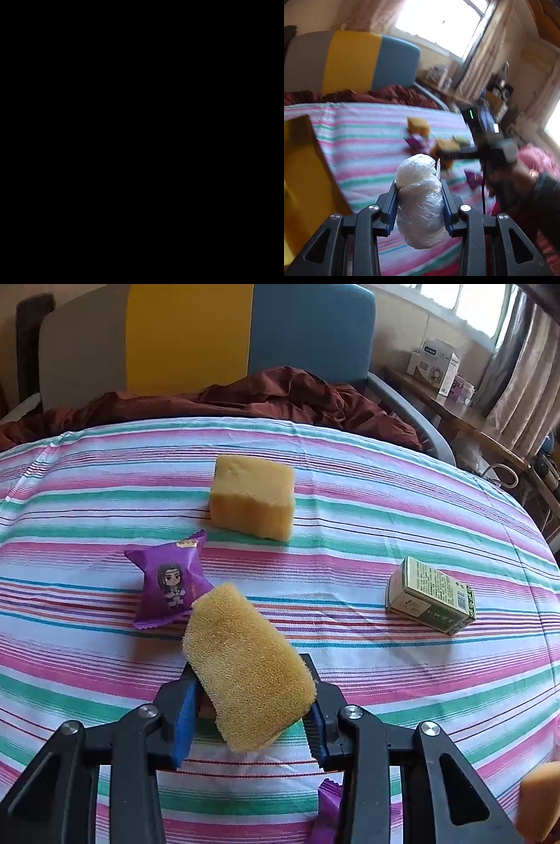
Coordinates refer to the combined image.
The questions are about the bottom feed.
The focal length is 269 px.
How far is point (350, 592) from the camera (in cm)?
18.1
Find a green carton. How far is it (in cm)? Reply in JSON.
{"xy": [431, 595], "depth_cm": 14.9}
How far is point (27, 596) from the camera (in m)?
0.155
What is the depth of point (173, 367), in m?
0.564
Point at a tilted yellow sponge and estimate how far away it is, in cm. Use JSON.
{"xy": [250, 668], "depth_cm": 9.2}
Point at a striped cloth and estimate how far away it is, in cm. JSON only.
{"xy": [75, 530], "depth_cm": 19.0}
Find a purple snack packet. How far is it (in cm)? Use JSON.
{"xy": [171, 585], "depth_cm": 14.1}
